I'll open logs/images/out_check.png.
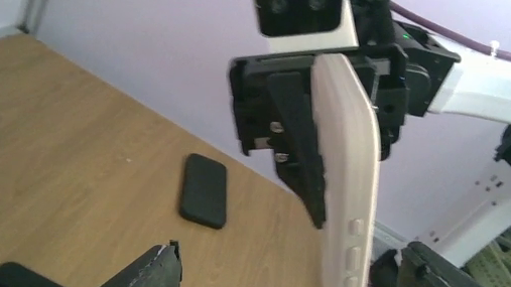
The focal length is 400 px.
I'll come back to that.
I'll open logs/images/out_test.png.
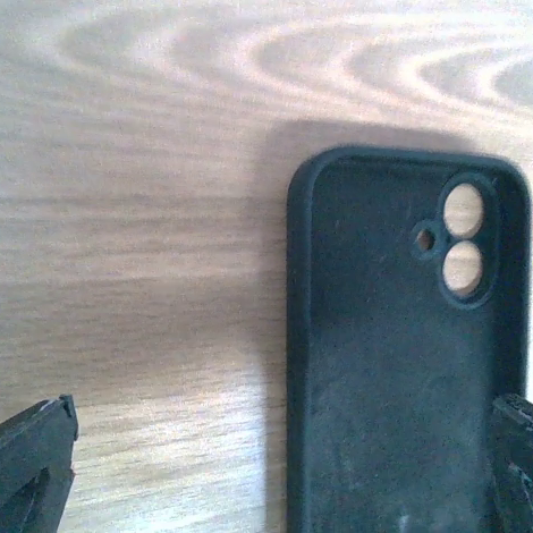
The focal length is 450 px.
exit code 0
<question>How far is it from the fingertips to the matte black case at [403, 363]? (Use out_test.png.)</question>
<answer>5.2 centimetres</answer>
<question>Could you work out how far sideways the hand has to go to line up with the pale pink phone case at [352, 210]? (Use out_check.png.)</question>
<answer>right 2.0 centimetres</answer>
